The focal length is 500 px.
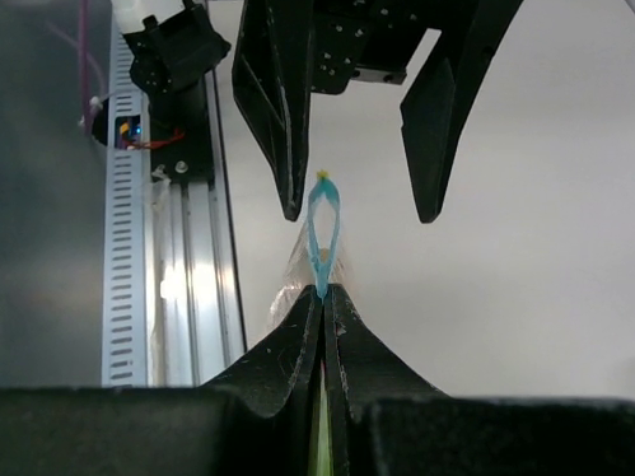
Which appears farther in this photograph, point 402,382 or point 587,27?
point 587,27

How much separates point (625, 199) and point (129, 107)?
0.631 metres

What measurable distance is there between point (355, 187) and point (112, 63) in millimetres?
363

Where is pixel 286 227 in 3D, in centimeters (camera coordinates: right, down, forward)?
(-3.3, -1.2, 55.3)

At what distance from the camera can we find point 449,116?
0.224 m

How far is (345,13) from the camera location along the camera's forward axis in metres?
0.222

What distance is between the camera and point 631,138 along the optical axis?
26.10 inches

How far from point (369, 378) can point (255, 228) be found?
47.6cm

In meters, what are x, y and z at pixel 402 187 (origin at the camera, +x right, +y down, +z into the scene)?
(0.102, -0.060, 0.591)

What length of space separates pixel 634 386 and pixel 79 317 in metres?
0.554

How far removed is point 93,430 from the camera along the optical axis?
0.033 metres

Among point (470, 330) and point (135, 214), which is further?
point (135, 214)

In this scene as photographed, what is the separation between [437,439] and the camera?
0.032 metres

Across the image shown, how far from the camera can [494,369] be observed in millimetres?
490

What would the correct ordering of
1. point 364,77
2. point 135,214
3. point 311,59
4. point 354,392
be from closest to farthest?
1. point 354,392
2. point 311,59
3. point 364,77
4. point 135,214

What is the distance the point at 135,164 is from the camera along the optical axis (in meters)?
0.578

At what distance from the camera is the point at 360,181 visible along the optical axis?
0.590m

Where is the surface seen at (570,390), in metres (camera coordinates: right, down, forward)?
(0.252, 0.151, 0.486)

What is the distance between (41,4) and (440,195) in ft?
2.343

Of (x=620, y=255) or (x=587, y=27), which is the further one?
(x=587, y=27)

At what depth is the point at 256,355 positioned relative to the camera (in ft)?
0.305

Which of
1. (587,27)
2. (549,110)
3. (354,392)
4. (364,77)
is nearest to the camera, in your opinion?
(354,392)

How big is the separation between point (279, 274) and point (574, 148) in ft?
1.408
